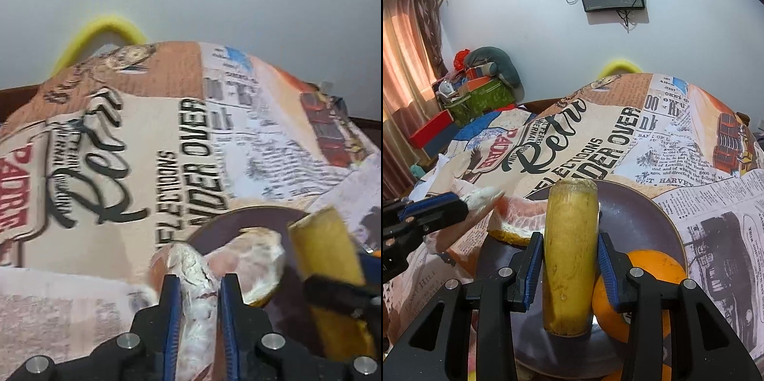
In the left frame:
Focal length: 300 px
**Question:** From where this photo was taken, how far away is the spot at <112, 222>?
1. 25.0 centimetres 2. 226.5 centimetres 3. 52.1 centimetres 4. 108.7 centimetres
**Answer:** 1. 25.0 centimetres

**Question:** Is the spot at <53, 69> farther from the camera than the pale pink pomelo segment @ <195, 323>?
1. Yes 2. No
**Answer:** 1. Yes

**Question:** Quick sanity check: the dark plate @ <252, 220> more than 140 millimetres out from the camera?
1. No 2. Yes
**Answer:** 2. Yes

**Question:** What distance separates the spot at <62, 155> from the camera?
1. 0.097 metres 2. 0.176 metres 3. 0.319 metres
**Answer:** 3. 0.319 metres

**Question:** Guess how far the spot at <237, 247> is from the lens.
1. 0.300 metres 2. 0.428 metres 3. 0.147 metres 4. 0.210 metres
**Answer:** 4. 0.210 metres

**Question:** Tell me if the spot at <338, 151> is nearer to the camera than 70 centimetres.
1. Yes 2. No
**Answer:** 1. Yes

